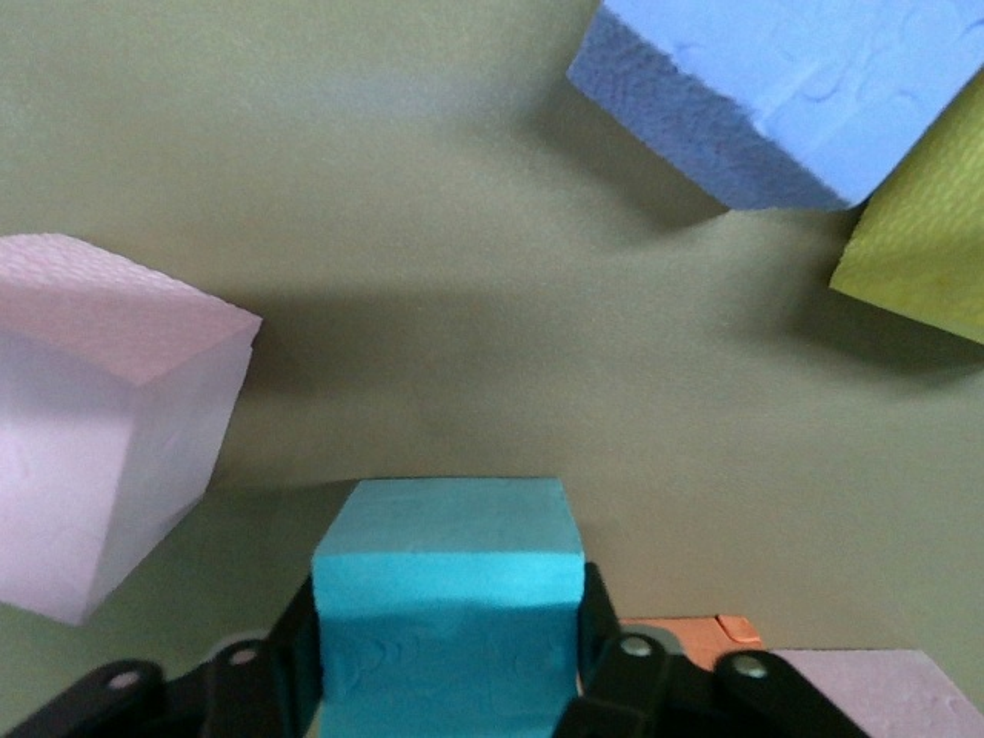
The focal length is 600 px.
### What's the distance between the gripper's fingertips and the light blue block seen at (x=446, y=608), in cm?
Around 3.4 cm, I'd say.

